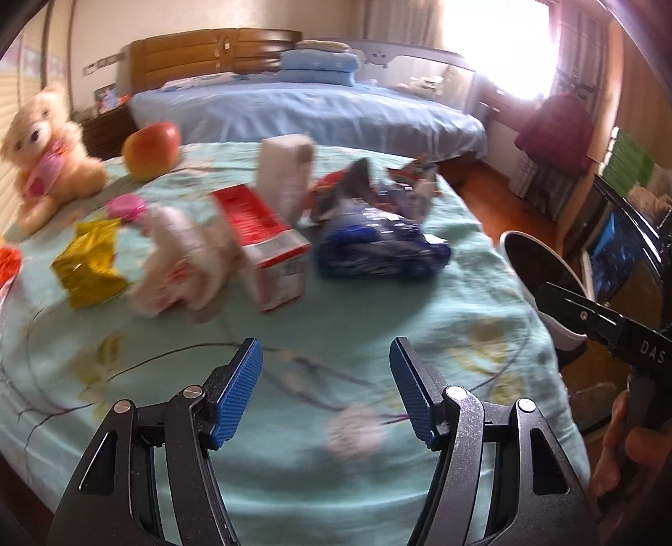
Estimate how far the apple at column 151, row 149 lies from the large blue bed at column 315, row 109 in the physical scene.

40.8 centimeters.

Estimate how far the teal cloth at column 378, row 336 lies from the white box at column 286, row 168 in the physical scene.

13.2 centimeters.

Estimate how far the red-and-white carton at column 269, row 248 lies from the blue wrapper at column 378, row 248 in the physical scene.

6.8 centimeters.

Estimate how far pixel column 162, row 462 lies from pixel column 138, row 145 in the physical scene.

34.5 centimeters.

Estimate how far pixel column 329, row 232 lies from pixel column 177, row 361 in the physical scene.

12.6 centimeters.

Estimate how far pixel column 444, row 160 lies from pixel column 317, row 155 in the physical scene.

101.0 centimeters.

